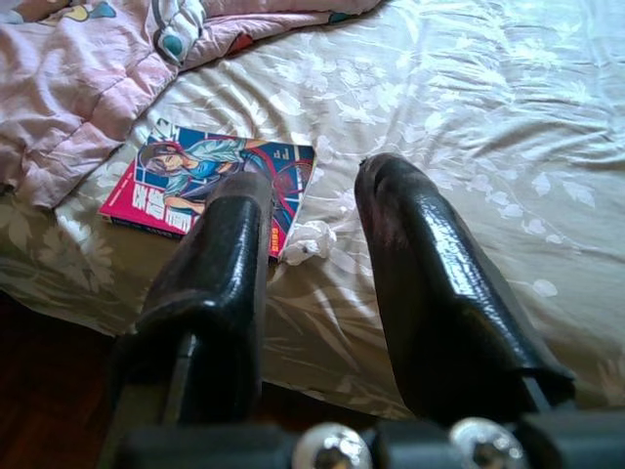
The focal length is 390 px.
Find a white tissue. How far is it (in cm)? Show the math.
Position in the image: (313, 238)
Edges: (285, 247), (334, 234)
Apparent span = √((334 − 285)² + (247 − 234)²) = 51 px
Actual span ≈ 5.4 cm
Depth = focal length × actual span / apparent span = 390 × 5.4 / 51 = 41.3 cm
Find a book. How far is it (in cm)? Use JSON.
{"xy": [166, 185], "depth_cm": 46.4}
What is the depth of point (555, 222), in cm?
45.6
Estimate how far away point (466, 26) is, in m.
0.703
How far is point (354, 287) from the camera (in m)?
0.415
